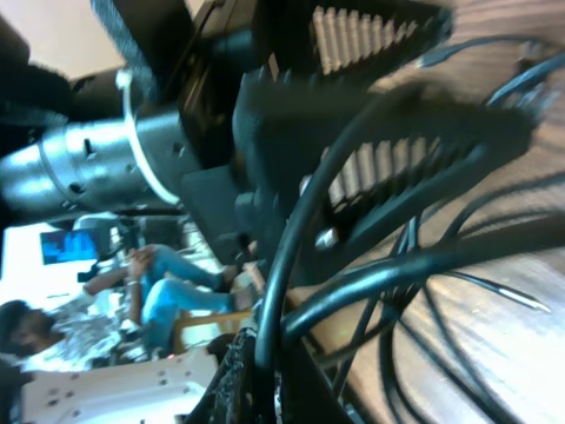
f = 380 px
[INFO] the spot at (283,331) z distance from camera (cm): 9
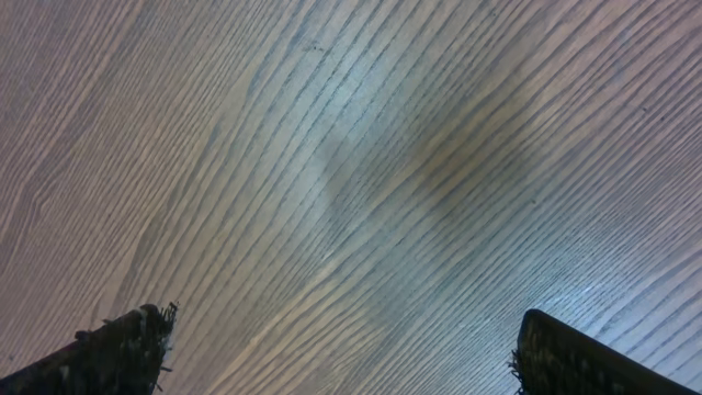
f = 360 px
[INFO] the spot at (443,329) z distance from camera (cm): 26
